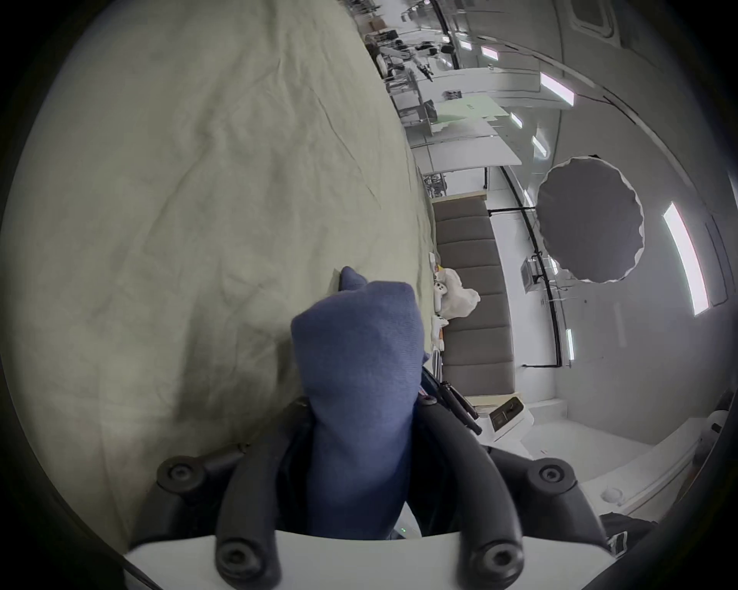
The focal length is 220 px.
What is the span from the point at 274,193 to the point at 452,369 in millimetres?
1015

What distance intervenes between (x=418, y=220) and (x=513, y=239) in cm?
703.0

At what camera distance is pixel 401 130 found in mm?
666

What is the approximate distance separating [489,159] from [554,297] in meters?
4.278

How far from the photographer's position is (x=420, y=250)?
590 millimetres

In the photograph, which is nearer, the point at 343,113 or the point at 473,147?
the point at 343,113

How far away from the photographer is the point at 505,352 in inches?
33.45

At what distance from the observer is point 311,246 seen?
0.422 ft

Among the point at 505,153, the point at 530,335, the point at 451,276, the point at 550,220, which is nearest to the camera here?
the point at 451,276

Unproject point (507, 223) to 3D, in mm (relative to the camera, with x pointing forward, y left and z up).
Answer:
(6041, -4575, 2402)

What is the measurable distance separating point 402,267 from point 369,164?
17.8cm

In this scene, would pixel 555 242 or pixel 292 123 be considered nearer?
pixel 292 123

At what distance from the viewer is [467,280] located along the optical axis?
100.9 cm

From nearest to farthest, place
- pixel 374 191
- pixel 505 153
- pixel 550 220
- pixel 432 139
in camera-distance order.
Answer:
pixel 374 191 → pixel 550 220 → pixel 505 153 → pixel 432 139

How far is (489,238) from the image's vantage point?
1.027 metres

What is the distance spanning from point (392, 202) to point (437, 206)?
3.331ft

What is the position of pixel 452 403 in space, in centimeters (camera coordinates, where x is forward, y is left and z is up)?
(20.6, -9.0, -11.7)

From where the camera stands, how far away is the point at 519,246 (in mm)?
5699

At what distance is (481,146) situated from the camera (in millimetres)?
2401

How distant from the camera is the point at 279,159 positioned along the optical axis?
0.097 metres

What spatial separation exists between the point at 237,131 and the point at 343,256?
0.116 meters

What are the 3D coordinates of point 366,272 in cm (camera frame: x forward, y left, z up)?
(21.0, 0.3, 2.3)

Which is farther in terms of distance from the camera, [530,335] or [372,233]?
[530,335]
